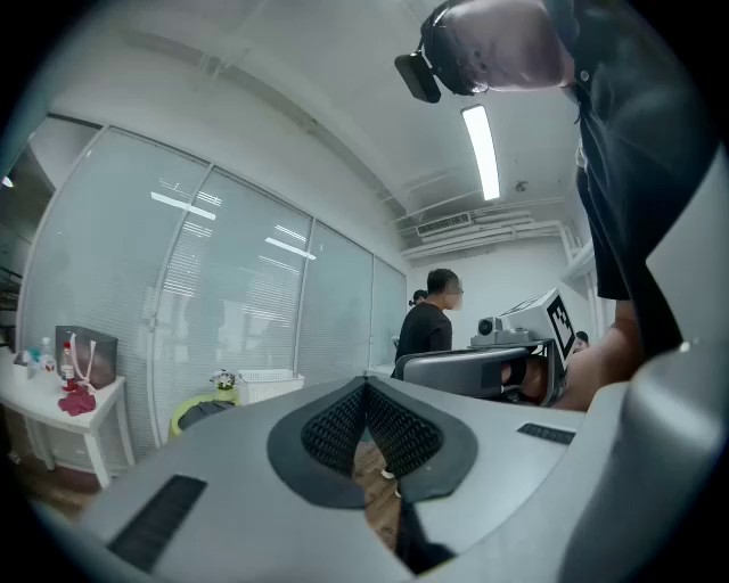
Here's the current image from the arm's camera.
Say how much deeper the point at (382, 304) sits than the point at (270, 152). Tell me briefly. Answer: 1.3 meters.
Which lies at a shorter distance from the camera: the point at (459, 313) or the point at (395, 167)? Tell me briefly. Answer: That would be the point at (395, 167).
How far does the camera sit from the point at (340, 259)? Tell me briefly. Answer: The camera is 2.0 meters from the point at (340, 259).
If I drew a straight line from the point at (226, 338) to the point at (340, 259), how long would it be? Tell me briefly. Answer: It comes to 1.4 meters.
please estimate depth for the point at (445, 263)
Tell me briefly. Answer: 3.2 meters from the camera.
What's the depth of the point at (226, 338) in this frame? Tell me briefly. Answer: 1.0 meters from the camera.
